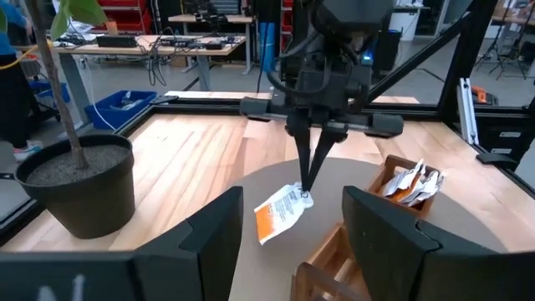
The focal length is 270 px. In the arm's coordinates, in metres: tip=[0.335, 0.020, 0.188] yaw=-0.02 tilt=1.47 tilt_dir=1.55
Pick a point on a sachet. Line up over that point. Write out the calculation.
Sachet: pixel (280, 211)
Spot straight below the gripper: below the picture
Offset right in the picture ≈ 0.001 m
Offset up in the picture ≈ 0.167 m
Picture right, in the arm's axes = (cos(yaw), sin(yaw)) = (cos(-0.02), sin(-0.02)) = (1.000, -0.020)
Picture up, in the arm's axes = (-sin(yaw), cos(yaw)) = (0.020, 1.000)
Move = offset right · picture right + offset up · picture up = 0.001 · (1.000, -0.020) + 0.167 · (0.020, 1.000) = (0.004, 0.167) m
New position = tip + move = (0.335, 0.020) + (0.004, 0.167) = (0.339, 0.187) m
Distance to move = √(0.004² + 0.167²) = 0.167 m
Lined up to begin with (within 0.02 m)? 0.167 ≥ 0.02, so no
